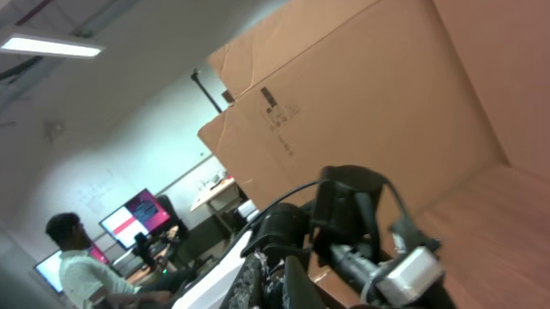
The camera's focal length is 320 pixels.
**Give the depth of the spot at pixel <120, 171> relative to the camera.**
approx. 372.3 cm

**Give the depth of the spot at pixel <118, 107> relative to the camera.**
approx. 359.2 cm

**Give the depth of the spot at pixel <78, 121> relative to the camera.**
approx. 359.1 cm

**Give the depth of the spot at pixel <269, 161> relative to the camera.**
approx. 103.0 cm

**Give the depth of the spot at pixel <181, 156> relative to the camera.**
approx. 374.8 cm

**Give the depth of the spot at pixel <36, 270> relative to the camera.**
approx. 304.5 cm

